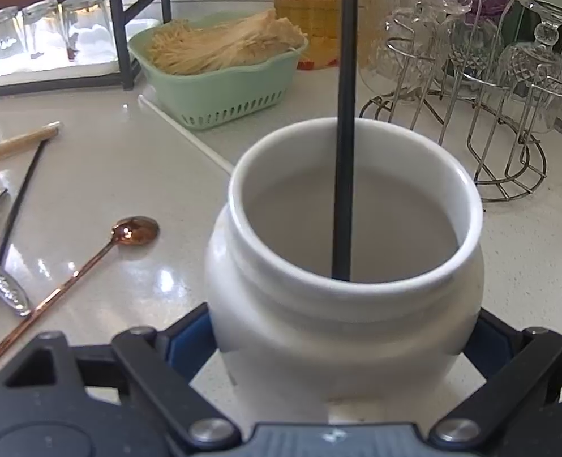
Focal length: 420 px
Is the camera closer to the spot at (264, 406) than to the white ceramic jar near (347, 312)? -> no
Does the spot at (80, 334) sit beyond the 160mm mark from the camera? -> yes
what depth is the spot at (524, 150) at
Use mm. No need to be exact. Just the number. -> 315
Which one is farther, camera-wise: the spot at (319, 312) or the spot at (96, 291)? -> spot at (96, 291)
